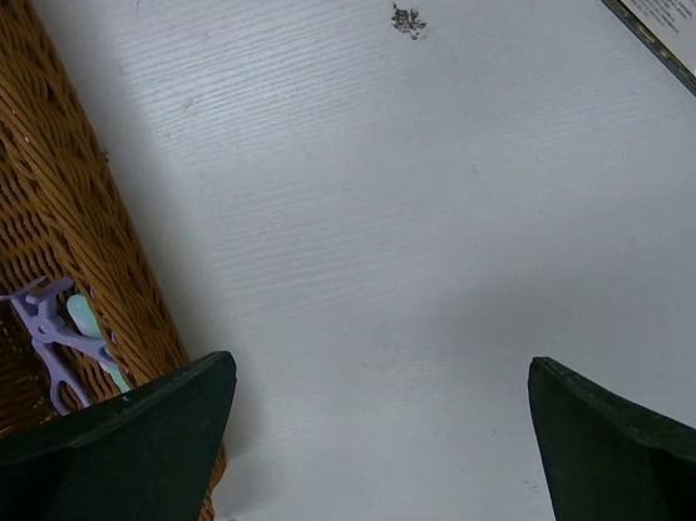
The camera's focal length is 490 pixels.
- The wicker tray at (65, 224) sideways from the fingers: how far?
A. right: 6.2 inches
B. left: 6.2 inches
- B.
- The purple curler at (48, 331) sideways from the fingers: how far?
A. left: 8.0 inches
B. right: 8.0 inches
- A.
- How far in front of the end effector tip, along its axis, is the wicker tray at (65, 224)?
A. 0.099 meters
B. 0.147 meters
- A.
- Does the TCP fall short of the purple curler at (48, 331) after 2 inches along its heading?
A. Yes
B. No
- A.
